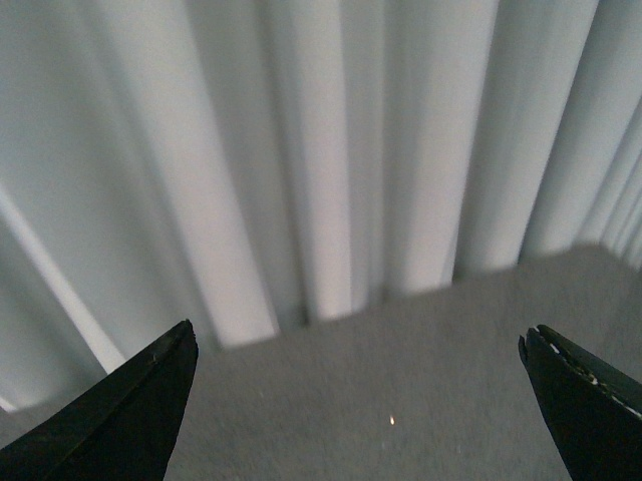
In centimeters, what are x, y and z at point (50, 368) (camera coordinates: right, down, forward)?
(-33.2, 15.1, 48.6)

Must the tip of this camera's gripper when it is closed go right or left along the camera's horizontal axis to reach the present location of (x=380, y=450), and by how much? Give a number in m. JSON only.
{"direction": "right", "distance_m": 0.051}

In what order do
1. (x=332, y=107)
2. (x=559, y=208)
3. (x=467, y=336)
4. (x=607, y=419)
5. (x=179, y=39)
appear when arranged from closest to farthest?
1. (x=607, y=419)
2. (x=179, y=39)
3. (x=332, y=107)
4. (x=467, y=336)
5. (x=559, y=208)

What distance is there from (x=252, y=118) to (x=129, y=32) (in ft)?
0.454

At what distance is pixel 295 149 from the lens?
43.8 centimetres

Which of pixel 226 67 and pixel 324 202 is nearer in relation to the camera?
pixel 226 67

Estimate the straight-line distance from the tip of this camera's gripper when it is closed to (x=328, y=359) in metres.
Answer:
0.387

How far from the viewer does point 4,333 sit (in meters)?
0.475

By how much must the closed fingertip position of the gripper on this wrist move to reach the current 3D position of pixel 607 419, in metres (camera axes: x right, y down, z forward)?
(0.045, 0.010, -0.027)

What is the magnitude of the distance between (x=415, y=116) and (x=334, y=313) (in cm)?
26.1

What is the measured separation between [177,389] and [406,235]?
46.8 cm

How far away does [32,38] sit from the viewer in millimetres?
296

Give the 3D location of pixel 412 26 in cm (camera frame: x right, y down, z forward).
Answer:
(9.0, -21.5, 38.9)

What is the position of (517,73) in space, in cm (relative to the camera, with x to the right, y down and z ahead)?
(21.5, -18.9, 43.5)

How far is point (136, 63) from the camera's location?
0.311 m

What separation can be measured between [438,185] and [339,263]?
0.153 meters

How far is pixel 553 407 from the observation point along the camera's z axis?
0.088 meters

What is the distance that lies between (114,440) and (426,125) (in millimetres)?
449

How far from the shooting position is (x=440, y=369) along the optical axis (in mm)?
449

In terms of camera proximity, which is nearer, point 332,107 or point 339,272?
point 332,107

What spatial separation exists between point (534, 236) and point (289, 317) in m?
0.380

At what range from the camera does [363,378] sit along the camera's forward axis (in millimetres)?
449

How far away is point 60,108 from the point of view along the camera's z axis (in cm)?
33.2

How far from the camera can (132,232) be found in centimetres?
44.5

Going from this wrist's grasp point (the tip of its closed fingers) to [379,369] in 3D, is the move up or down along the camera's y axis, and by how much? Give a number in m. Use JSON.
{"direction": "down", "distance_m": 0.119}

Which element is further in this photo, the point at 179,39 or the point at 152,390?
the point at 179,39

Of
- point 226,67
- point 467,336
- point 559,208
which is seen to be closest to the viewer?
point 226,67
